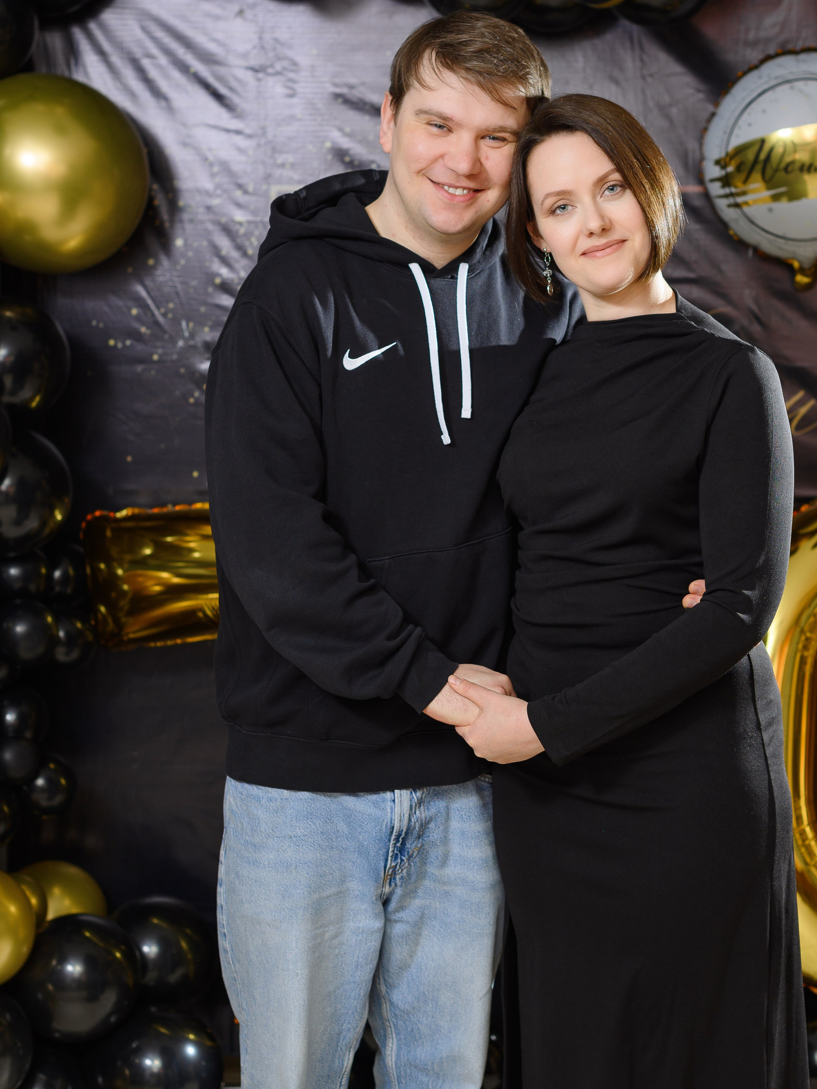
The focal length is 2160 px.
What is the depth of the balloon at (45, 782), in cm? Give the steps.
Endpoints: (67, 765), (31, 811)
True size ~ 10.1 cm
Size in pixels = sqrt((67 - 31)**2 + (811 - 765)**2) = 58 px
Depth = focal length * true size / size in pixels = 2160 * 10.1 / 58 = 376.1 cm
